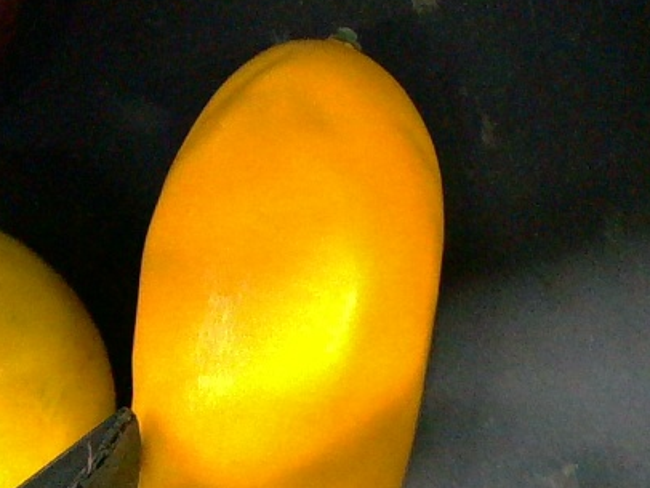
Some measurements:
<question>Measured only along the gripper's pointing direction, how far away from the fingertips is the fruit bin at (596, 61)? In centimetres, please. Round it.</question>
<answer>8</answer>
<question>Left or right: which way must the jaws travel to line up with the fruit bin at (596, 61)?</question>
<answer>right</answer>
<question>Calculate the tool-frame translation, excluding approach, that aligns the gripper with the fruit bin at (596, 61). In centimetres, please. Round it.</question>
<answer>right: 5, up: 4</answer>
